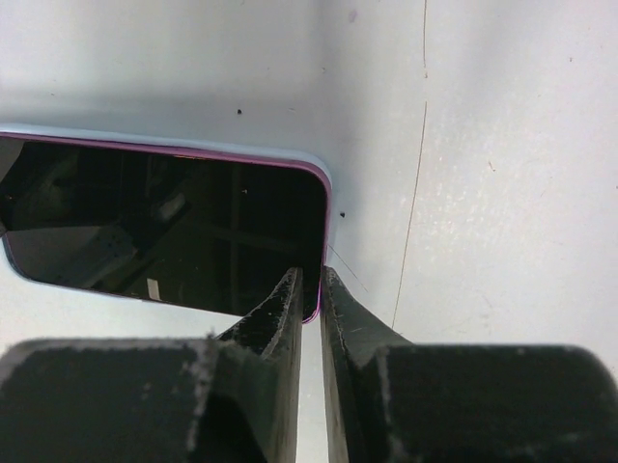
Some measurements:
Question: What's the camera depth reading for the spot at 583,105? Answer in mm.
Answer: 139 mm

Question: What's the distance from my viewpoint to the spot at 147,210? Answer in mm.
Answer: 159 mm

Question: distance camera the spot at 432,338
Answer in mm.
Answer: 181 mm

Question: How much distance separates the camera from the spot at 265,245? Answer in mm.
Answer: 158 mm

